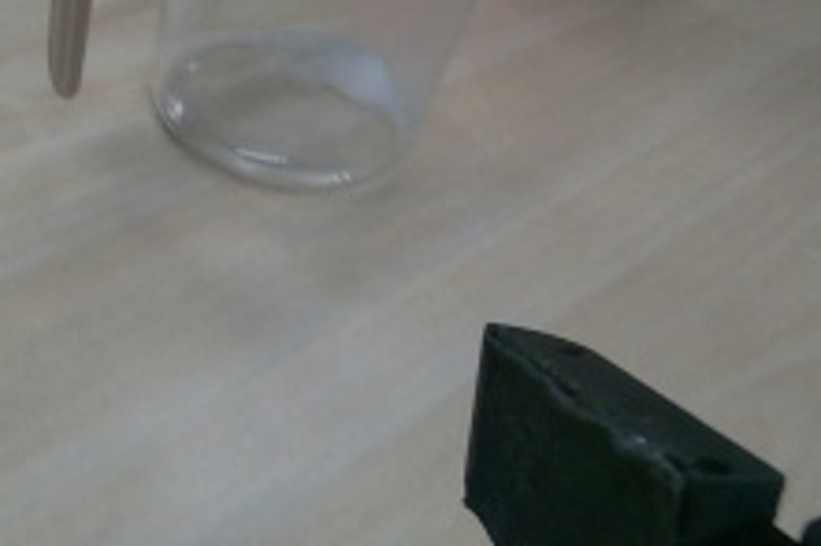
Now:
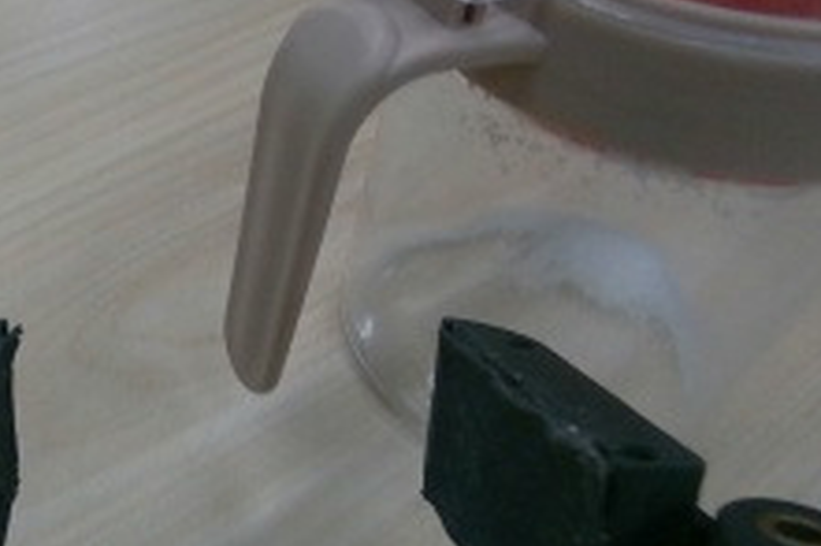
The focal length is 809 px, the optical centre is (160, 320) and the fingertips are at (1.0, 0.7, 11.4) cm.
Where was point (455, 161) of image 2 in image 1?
out of view
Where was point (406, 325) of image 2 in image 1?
[206, 98]
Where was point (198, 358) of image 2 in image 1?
[37, 106]
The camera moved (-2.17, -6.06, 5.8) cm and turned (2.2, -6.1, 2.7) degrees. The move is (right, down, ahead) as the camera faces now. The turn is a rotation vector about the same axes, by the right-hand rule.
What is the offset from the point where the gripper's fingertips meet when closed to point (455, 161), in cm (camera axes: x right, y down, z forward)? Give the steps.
In image 1: out of view, so can't triangulate
Depth ≈ 22.7 cm
Right of the camera = (x - centre x) · depth / focal length = (455 - 160) · 22.7 / 809 = 8.3 cm
Down from the camera = (y - centre y) · depth / focal length = (161 - 320) · 22.7 / 809 = -4.5 cm
Offset = (right, down, depth) - fingertips = (8.3, -4.5, 22.7) - (1.0, 0.7, 11.4) = (7.3, -5.2, 11.3) cm
Is that point where the fingertips would close? no
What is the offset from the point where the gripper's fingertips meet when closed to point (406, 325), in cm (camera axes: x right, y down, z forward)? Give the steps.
In image 1: (206, 98)
Lens distortion: small
With the camera's turn undone = (206, 98) rotated by (-2.2, 6.1, -2.7) degrees = (282, 125)
Shift in y = 125 - 325 = -200 px
Pixels from centre = 125 - 320 = -195 px
Depth = (focal length · move down - pixels from centre · move ahead) / shift = (809 · (-6.06) - (-195) · 5.8) / (-200) = (-4902.54 - (-1131)) / (-200) = -3771.54 / (-200) = 18.9 cm
Right of the camera = (x - centre x) · depth / focal length = (406 - 160) · 18.9 / 809 = 5.7 cm
Down from the camera = (y - centre y) · depth / focal length = (325 - 320) · 18.9 / 809 = 0.1 cm
Offset = (right, down, depth) - fingertips = (5.7, 0.1, 18.9) - (1.0, 0.7, 11.4) = (4.7, -0.6, 7.5) cm
Is that point where the fingertips would close? no
